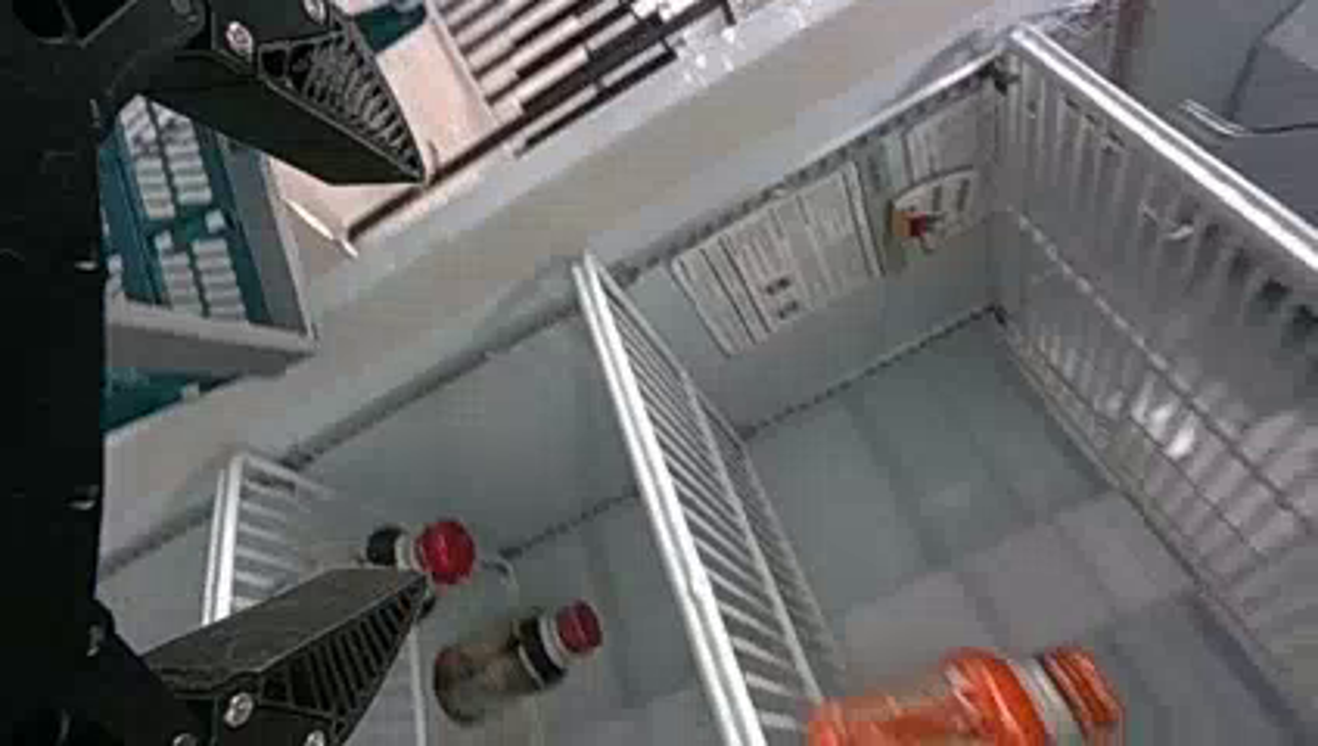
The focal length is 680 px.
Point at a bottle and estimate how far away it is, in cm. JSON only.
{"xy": [996, 700], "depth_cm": 28.4}
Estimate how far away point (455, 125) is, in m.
2.449
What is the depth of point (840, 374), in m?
0.645
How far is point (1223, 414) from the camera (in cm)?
37.6
